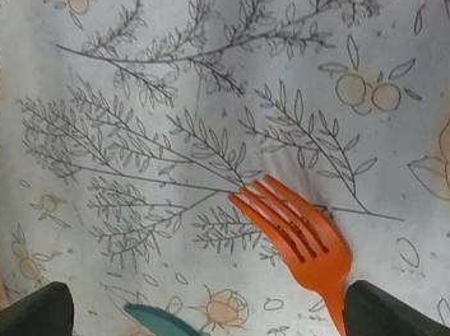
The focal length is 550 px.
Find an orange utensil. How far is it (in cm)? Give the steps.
Pixel: (305, 236)
Opposite edges: (288, 268), (337, 228)
Apparent span = sqrt((337 - 288)^2 + (268 - 228)^2) = 63 px
Real span ≈ 2.3 cm
Distance = focal length * real span / apparent span = 550 * 2.3 / 63 = 20.1 cm
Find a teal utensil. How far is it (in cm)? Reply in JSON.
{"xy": [158, 321], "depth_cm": 23.7}
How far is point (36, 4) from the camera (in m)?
0.20
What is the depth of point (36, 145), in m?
0.23
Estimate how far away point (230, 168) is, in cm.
19.4
